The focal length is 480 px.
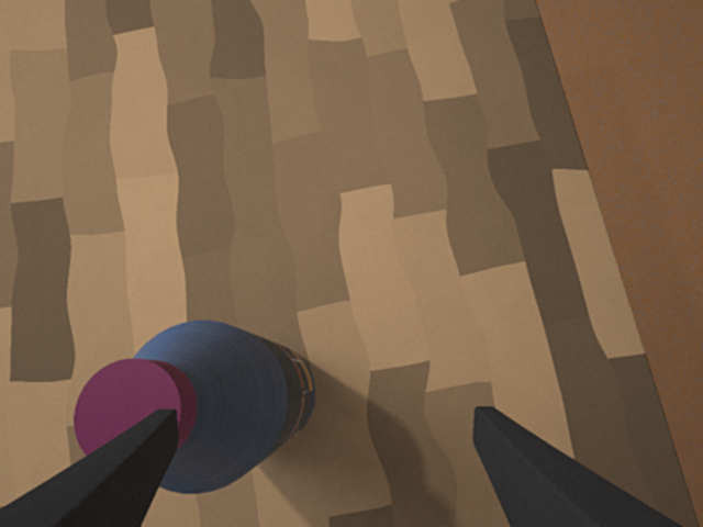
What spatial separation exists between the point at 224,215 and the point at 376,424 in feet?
0.582

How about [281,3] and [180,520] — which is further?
[281,3]

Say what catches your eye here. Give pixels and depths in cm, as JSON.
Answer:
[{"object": "bottle", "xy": [226, 395], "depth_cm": 16.3}]

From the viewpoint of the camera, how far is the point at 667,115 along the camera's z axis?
136.3cm

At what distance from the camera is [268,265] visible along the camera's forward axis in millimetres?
333

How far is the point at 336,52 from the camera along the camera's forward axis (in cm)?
37.2

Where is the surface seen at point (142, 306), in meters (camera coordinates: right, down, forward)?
(-0.144, 0.030, 0.329)

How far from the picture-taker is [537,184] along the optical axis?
341 mm

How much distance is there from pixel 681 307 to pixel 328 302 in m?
1.258

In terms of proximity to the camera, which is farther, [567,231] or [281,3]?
[281,3]

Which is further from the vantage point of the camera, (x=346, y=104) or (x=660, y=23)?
(x=660, y=23)

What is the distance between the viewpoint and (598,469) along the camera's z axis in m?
0.296

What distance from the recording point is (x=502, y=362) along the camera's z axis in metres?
0.313

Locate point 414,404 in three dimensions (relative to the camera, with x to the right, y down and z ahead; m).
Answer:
(0.041, 0.091, 0.308)

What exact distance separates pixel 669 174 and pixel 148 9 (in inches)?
55.05

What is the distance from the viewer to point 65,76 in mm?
375

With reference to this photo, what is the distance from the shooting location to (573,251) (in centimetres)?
32.9

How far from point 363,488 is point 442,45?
322 mm
